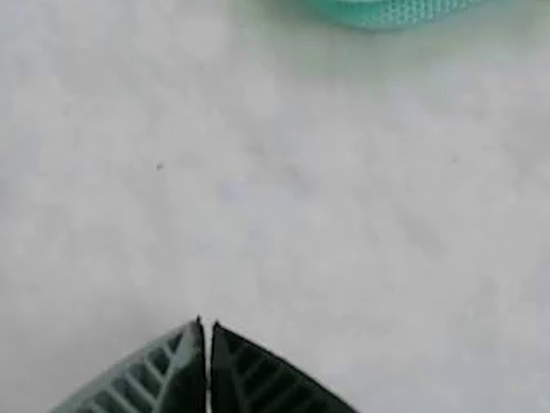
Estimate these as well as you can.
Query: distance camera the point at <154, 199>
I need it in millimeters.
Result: approx. 158 mm
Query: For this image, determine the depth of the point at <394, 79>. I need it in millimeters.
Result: approx. 155 mm
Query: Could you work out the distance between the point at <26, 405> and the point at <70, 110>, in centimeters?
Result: approx. 6.5 cm
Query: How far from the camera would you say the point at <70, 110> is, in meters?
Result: approx. 0.164 m
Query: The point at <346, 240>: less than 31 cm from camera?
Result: yes
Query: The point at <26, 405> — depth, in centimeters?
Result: approx. 15.4 cm
